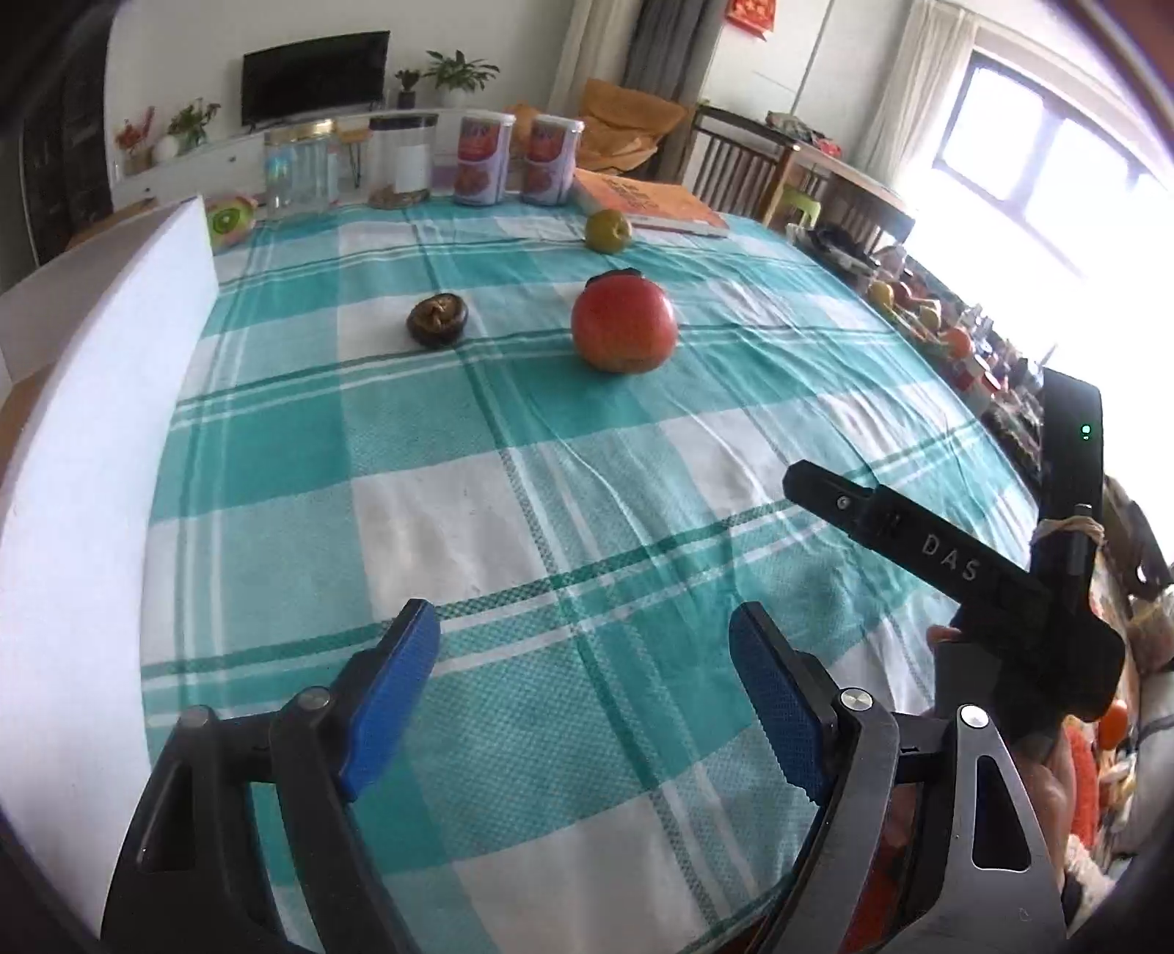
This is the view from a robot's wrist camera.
Prompt: Planning a pinch grasp on the red apple located at [621, 319]: how wide is it? Report lengths in m.
Response: 0.06

Prompt: Guess how far the orange book is from the lens. Report lengths in m.
Response: 0.51

